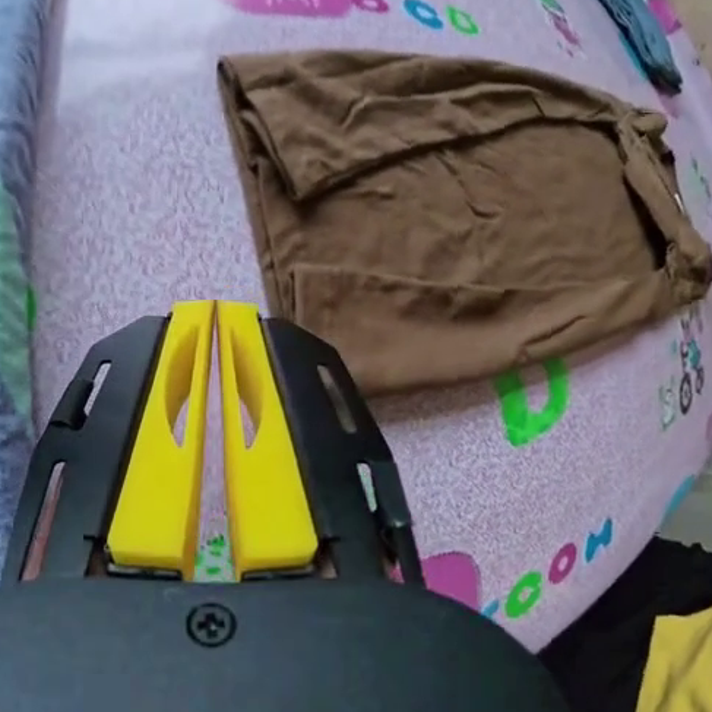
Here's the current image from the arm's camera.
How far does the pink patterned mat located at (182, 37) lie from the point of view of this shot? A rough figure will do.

10 inches

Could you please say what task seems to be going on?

The gripper seems to be being used to fold or handle clothing.

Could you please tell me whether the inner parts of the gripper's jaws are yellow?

Yes, the inner parts of the jaws are yellow.

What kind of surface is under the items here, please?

A pink patterned fabric surface

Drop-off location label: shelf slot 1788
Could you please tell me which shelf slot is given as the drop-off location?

Shelf slot 1788

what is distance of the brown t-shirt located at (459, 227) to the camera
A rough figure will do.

13 inches

